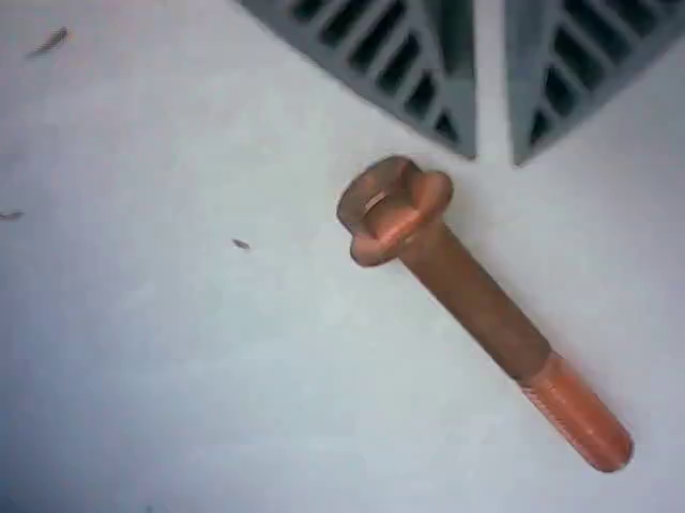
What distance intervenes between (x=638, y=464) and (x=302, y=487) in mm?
102

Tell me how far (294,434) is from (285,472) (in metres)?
0.01

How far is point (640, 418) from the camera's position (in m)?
0.15

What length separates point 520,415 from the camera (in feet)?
0.50

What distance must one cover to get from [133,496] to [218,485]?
0.03 m

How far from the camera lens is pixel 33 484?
0.16 m

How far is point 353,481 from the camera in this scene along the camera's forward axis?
0.497 feet

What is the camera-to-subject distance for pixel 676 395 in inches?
5.90

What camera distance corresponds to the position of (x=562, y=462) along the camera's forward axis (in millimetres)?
147

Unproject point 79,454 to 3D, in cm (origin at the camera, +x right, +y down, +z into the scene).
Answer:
(-8.8, 6.7, 16.3)

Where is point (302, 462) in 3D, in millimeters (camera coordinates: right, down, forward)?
(-13, 66, 155)

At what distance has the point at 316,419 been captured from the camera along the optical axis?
160 millimetres

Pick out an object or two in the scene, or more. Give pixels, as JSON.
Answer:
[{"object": "copper-coloured bolt", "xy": [475, 310]}]

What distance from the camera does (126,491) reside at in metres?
0.16
